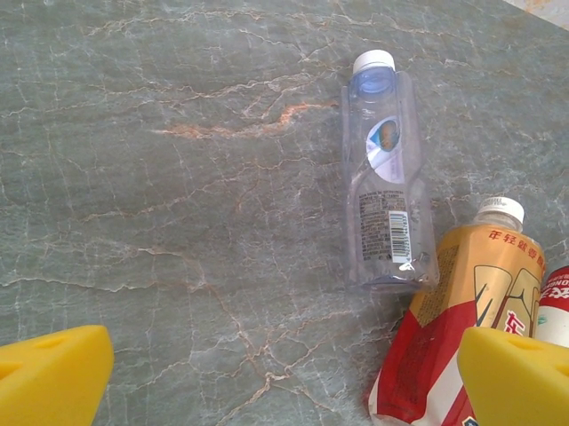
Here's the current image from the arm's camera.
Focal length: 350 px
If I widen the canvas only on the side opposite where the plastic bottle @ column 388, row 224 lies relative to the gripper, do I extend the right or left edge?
left

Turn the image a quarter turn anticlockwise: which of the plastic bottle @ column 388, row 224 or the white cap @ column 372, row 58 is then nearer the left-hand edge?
the white cap

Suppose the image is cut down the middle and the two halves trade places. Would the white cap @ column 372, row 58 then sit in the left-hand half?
yes

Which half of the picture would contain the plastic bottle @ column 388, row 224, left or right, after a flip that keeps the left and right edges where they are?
right

